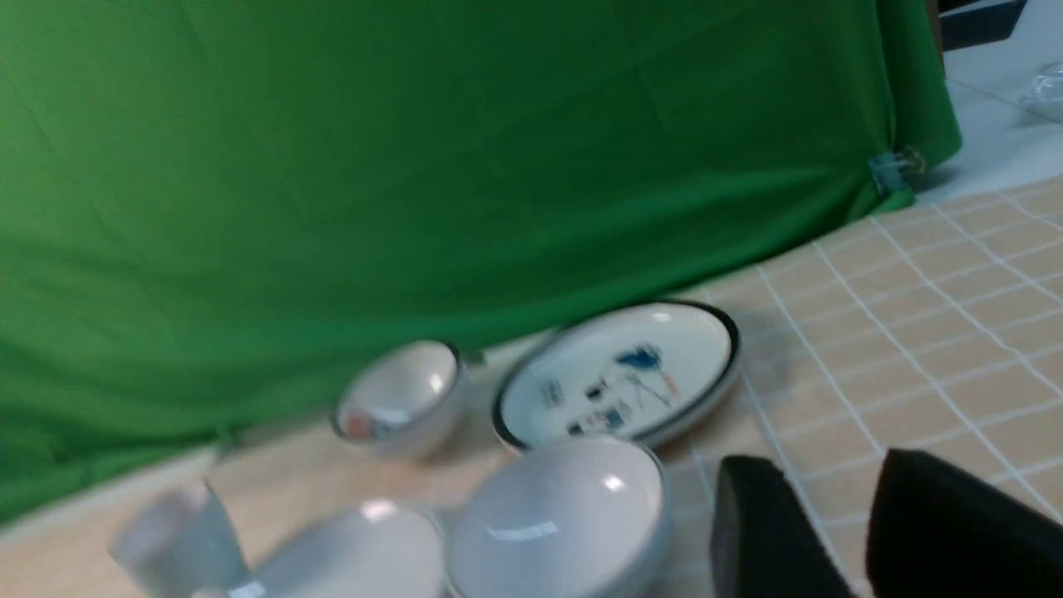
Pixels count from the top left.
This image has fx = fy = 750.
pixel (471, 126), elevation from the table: 0.21 m.
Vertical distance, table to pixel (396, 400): 0.04 m.
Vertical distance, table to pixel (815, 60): 0.15 m.
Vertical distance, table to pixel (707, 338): 0.02 m.
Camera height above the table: 0.29 m.
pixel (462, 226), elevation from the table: 0.13 m.
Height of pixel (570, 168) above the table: 0.14 m.
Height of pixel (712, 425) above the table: 0.00 m.
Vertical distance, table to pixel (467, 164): 0.18 m.
